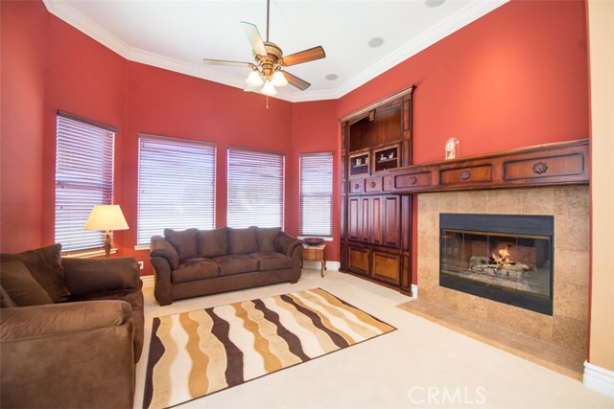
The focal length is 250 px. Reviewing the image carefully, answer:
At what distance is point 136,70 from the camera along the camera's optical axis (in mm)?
4109

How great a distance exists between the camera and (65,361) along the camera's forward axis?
1344mm

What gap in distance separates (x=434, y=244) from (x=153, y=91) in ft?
16.4

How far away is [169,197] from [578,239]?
209 inches

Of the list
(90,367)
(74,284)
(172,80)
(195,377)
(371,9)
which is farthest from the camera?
(172,80)

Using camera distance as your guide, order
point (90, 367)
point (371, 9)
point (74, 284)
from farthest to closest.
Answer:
1. point (371, 9)
2. point (74, 284)
3. point (90, 367)

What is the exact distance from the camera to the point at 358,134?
503cm

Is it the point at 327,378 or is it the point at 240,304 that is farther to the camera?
the point at 240,304

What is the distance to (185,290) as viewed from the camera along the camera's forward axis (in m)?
3.50

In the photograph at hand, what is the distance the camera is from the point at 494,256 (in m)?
2.98

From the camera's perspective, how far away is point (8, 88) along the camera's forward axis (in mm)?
2275

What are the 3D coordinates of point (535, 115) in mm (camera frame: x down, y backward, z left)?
(-909, -2580, -2330)

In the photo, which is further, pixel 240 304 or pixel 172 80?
pixel 172 80

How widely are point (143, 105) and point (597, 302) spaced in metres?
5.83

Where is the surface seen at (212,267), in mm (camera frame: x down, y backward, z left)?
(919, -3676, 1371)

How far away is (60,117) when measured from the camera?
123 inches

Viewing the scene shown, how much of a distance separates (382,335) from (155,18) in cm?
477

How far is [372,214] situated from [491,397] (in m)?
2.92

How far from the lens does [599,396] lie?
5.91 feet

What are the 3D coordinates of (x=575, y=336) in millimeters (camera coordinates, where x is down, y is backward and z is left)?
(1214, -2322, -2458)

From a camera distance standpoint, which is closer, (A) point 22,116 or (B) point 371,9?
(A) point 22,116

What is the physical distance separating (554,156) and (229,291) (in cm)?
412

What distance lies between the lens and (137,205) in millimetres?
4145
